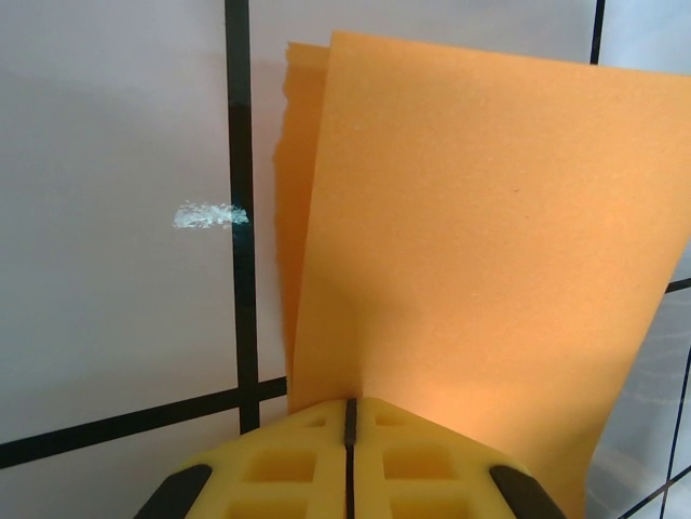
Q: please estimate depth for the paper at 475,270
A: 9.3 cm.
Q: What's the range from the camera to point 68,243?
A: 6.2 cm.
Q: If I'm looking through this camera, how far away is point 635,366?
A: 16.2 cm.
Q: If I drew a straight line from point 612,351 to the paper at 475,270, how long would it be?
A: 6.1 cm.
